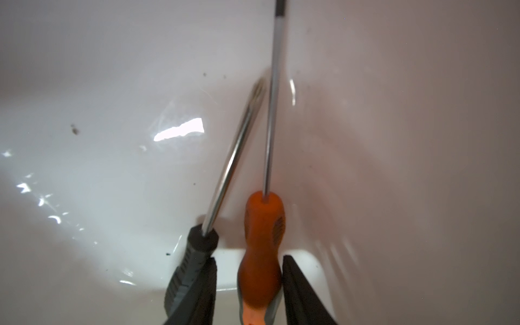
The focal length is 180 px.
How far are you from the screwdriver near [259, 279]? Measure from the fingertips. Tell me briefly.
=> The screwdriver near [259, 279] sits 1.1 cm from the gripper's fingertips.
